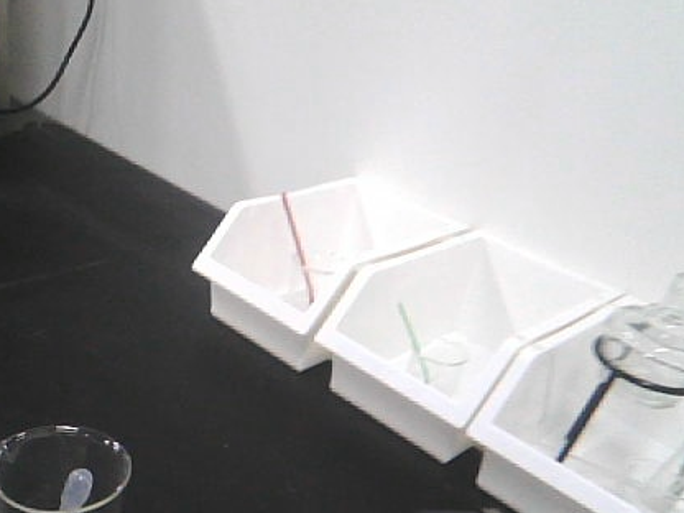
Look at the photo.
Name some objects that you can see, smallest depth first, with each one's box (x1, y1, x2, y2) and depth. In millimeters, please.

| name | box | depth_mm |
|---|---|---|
| white plastic bin | [317, 233, 620, 462] | 784 |
| white plastic bin | [192, 178, 464, 372] | 842 |

